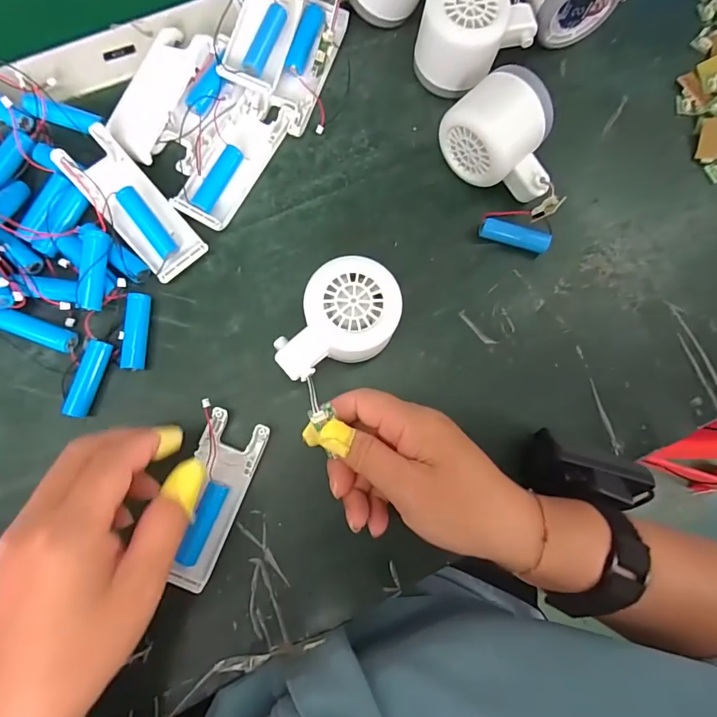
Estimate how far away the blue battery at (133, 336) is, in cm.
29.2
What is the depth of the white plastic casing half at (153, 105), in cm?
30.9
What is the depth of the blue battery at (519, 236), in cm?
31.6
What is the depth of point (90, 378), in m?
0.277
